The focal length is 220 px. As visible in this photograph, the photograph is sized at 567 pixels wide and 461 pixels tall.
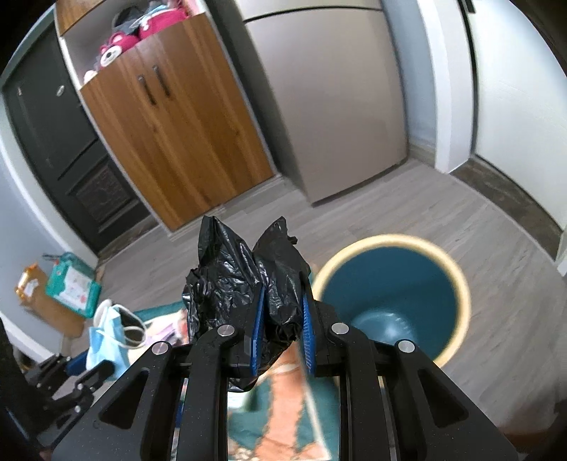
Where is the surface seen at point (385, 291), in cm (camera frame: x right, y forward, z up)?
(23.0, 44.5, -12.8)

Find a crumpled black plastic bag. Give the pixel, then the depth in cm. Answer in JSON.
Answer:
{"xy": [241, 283], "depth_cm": 11.8}

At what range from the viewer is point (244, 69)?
26.21 inches

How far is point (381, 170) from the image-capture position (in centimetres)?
88.5

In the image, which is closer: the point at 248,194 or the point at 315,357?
the point at 315,357

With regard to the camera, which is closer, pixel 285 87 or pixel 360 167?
pixel 285 87

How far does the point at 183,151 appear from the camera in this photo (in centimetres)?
78.3

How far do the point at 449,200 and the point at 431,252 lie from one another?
57.7 cm

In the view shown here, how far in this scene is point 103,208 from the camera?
1194 mm

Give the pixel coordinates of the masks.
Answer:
(106, 336)

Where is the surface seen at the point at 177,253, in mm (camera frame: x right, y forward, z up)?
(-529, 1000, -93)

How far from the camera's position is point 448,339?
0.220m

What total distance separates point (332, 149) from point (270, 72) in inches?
14.10

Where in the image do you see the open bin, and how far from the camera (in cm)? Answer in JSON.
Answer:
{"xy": [393, 283], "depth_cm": 41.9}

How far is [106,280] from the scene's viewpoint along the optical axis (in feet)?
3.576

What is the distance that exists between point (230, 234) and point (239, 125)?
824mm

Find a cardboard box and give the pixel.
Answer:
(52, 311)

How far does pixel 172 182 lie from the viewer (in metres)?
0.842

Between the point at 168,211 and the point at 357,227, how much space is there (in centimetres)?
82.0

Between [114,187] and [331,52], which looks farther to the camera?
[114,187]

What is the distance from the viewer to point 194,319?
0.145 meters
